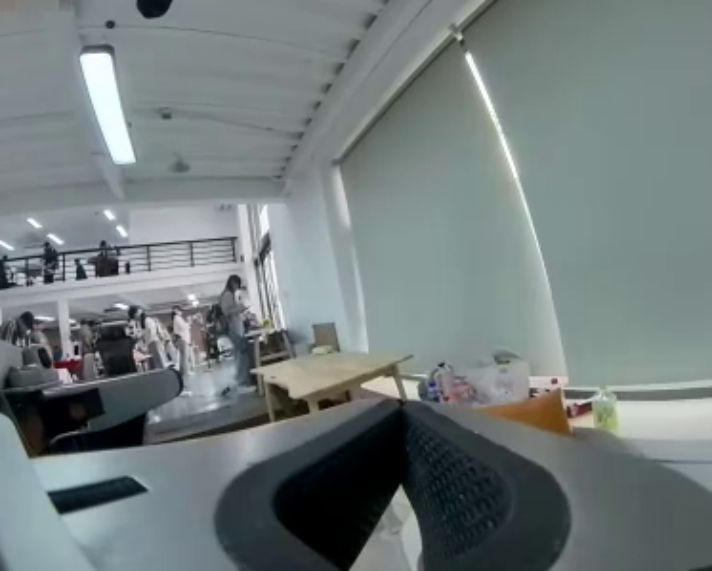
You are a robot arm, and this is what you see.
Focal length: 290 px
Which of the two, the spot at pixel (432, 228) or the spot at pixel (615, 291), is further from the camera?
The spot at pixel (432, 228)
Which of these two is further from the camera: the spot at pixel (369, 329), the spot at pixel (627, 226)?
The spot at pixel (369, 329)
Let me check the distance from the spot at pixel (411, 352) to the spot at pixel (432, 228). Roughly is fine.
About 1.0 meters
